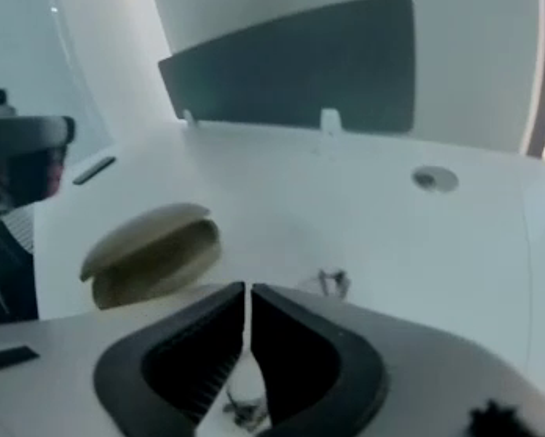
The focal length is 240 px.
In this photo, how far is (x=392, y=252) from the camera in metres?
0.245

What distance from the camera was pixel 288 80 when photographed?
0.439 metres

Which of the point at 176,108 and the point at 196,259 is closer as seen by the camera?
the point at 196,259

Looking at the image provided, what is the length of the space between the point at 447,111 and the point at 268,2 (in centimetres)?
54.5

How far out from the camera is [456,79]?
0.377 meters

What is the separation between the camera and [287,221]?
313mm

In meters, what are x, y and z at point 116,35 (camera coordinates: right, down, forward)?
(-0.642, -0.726, 0.653)

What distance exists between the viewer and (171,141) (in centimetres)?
65.8

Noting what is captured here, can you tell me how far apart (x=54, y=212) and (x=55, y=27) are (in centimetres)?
74.7

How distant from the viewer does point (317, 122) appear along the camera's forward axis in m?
0.475

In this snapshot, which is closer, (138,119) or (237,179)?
(237,179)

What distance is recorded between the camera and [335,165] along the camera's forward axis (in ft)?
1.268

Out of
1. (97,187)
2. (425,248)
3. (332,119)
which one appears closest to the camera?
(425,248)

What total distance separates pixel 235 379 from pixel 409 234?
0.736ft

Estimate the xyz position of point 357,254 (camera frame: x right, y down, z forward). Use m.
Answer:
(0.091, 0.040, 0.254)

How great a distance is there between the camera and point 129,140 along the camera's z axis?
0.791 meters
